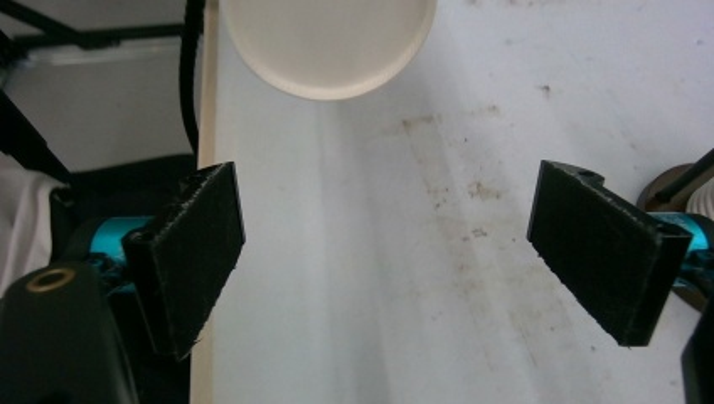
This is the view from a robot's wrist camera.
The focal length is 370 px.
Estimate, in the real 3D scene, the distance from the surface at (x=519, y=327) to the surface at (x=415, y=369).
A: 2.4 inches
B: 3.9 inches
A
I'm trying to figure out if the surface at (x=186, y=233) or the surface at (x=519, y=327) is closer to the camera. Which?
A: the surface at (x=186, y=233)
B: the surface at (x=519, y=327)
A
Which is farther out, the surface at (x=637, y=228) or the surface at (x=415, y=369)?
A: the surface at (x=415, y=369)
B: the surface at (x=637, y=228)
A
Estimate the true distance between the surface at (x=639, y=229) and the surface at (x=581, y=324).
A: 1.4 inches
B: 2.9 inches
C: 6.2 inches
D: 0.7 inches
C
